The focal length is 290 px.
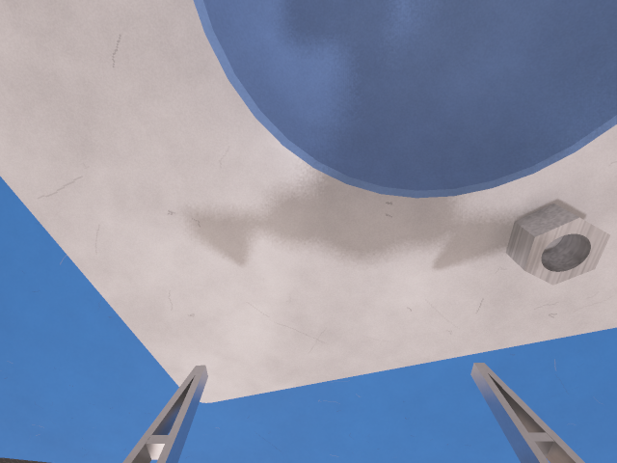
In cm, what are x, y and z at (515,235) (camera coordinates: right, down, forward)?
(10.5, 0.2, 14.9)

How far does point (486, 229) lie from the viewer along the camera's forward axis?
15.2cm

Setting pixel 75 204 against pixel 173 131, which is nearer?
pixel 173 131

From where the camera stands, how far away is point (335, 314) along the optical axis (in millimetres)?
185

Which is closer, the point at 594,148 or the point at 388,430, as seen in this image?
the point at 594,148

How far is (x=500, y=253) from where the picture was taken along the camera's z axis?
15.8 centimetres

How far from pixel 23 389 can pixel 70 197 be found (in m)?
0.202

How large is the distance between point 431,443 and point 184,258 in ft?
0.815

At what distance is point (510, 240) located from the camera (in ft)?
0.501

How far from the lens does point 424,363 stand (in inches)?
7.91

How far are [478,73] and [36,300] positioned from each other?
0.925 ft

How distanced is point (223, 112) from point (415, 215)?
106 millimetres

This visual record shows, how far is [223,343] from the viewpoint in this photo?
0.665 feet

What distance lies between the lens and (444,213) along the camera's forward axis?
0.149 metres

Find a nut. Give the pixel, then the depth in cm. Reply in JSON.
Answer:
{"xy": [565, 253], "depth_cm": 14.8}

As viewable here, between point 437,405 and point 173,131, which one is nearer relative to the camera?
point 173,131

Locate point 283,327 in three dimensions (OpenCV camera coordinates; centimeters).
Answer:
(-1.6, 6.3, 19.2)

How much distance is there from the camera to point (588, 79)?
4.05 inches
